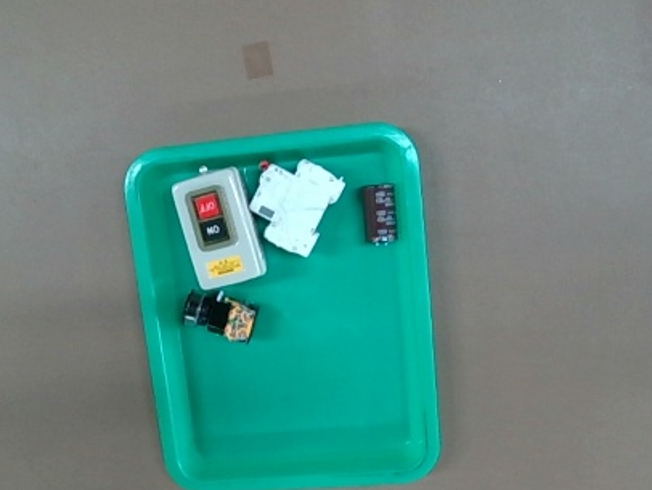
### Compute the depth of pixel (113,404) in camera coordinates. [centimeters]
60.8 cm

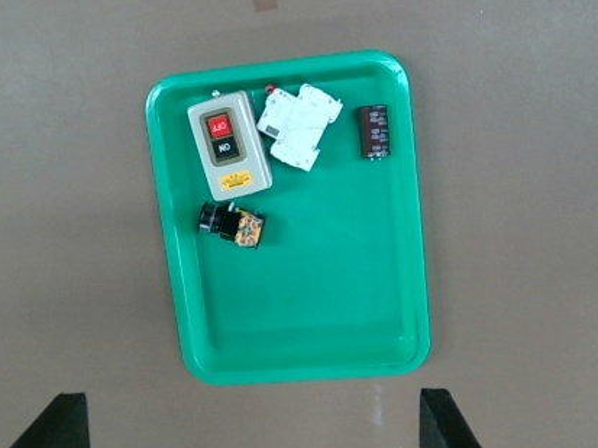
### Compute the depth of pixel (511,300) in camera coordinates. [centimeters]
59.7 cm

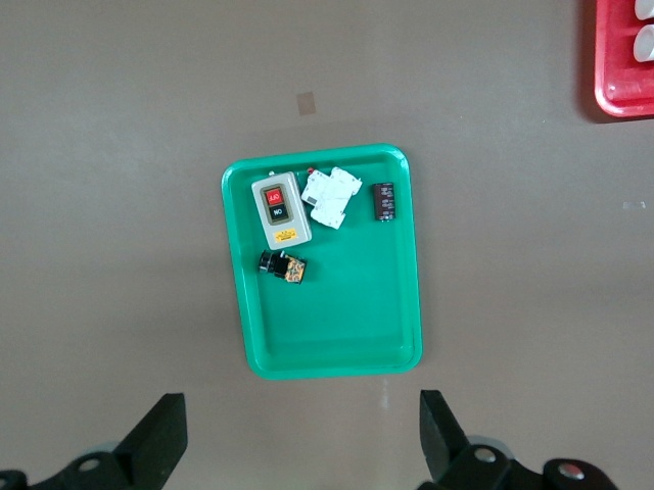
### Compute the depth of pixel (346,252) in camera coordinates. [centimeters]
58.8 cm

